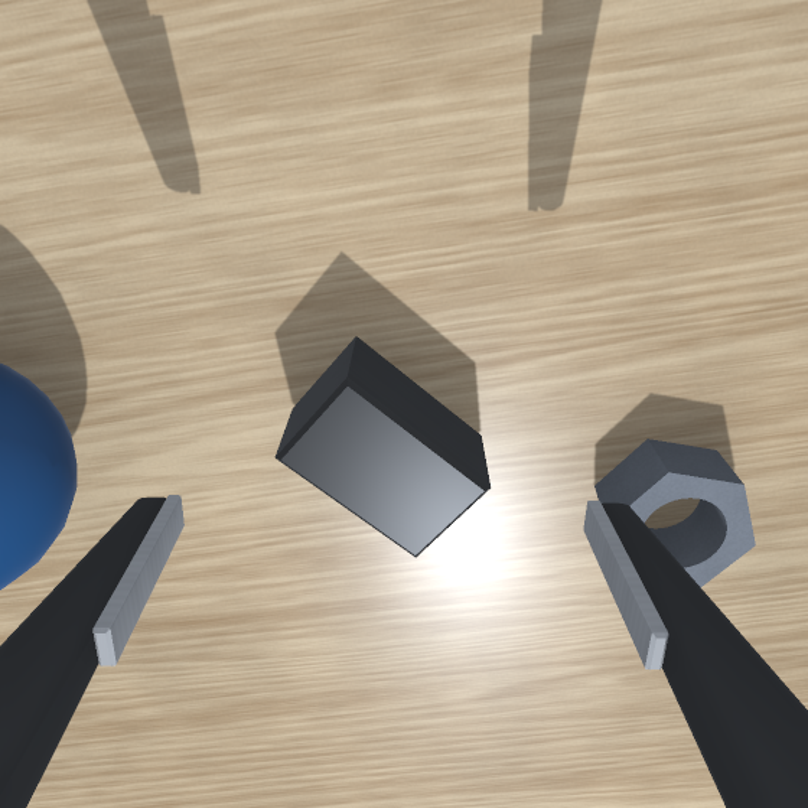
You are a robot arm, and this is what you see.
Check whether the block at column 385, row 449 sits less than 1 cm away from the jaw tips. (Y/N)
N.
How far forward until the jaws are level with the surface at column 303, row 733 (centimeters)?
6.4 cm.
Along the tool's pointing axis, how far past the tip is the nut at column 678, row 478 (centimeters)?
4.0 cm.
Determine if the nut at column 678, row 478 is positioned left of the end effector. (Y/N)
N.
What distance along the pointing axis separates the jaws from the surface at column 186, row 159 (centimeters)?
5.8 cm.
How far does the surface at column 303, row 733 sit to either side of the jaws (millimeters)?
28 mm left.
